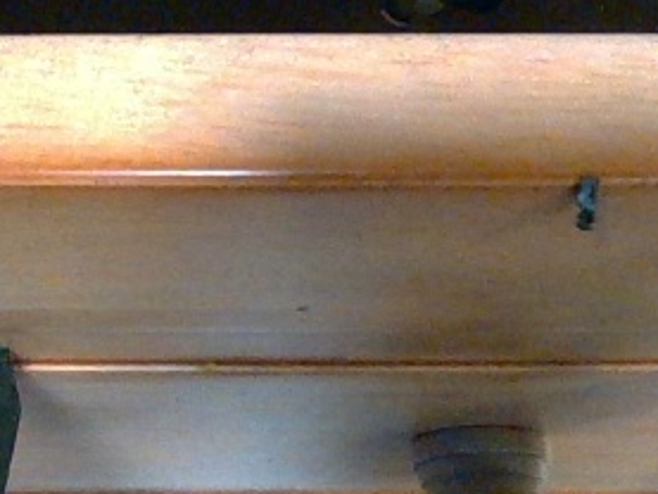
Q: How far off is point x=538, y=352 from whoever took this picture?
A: approx. 98 millimetres
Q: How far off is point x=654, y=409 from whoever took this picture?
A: approx. 112 millimetres
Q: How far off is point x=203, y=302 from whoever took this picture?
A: approx. 87 millimetres
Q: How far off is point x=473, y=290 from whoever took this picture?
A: approx. 84 millimetres
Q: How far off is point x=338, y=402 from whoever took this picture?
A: approx. 109 millimetres
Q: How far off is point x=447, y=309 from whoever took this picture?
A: approx. 88 millimetres
